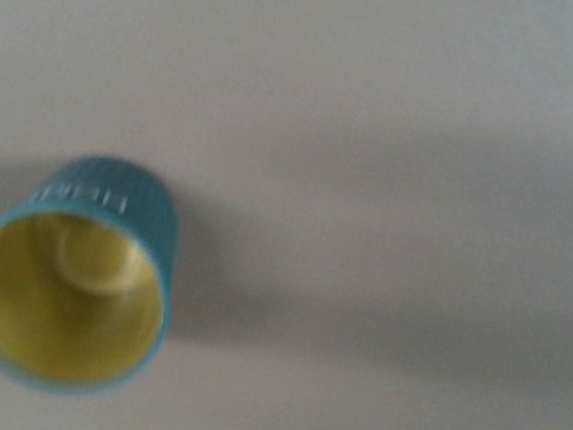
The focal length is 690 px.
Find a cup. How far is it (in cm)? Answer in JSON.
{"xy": [57, 283], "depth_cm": 36.1}
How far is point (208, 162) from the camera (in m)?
0.35
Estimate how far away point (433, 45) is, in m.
0.33
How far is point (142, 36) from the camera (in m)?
0.33
